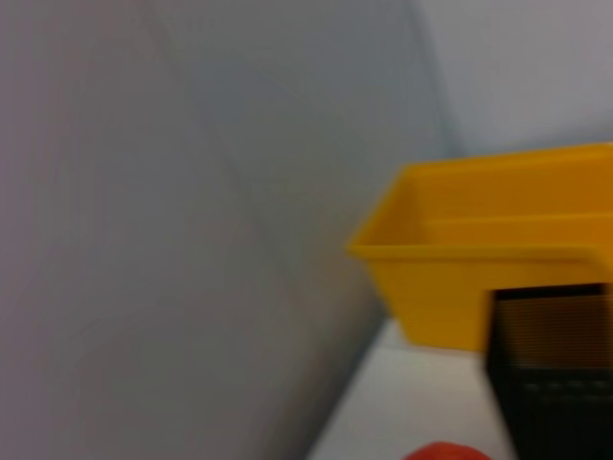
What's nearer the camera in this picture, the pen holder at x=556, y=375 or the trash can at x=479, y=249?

The pen holder

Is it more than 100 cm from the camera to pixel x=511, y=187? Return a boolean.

False

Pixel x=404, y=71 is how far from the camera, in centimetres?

69 cm

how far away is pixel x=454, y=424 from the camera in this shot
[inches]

17 in

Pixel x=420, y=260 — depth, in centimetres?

44 cm

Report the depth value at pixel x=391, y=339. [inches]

21 in

